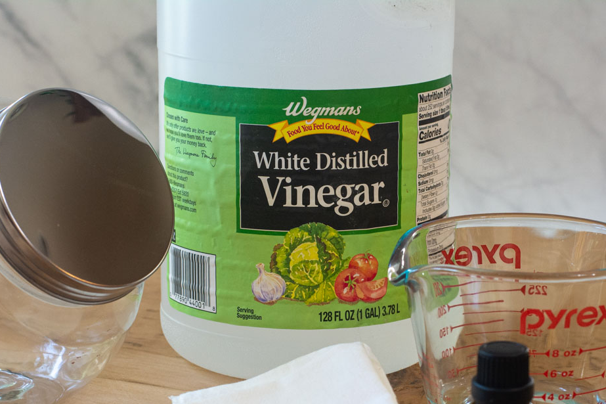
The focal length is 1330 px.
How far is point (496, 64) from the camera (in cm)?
85.9
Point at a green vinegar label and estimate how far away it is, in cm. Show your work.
Location: (301, 200)
Endpoints: (171, 249), (447, 140)
Apparent size = √((447 − 171)² + (249 − 140)²) = 297 px
Physical size ≈ 15.1 cm
Distance from the camera = focal length × physical size / apparent size = 1330 × 15.1 / 297 = 67.6 cm
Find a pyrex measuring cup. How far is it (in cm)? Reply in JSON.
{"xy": [541, 311], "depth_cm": 61.5}
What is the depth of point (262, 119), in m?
0.66
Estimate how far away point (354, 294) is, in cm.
68.6
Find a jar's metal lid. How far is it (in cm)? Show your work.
Location: (73, 196)
Endpoints: (8, 106), (136, 284)
Apparent size = √((136 − 8)² + (284 − 106)²) = 219 px
Physical size ≈ 10.1 cm
Distance from the camera = focal length × physical size / apparent size = 1330 × 10.1 / 219 = 61.3 cm
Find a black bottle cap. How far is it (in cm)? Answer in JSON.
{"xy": [503, 376], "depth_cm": 55.0}
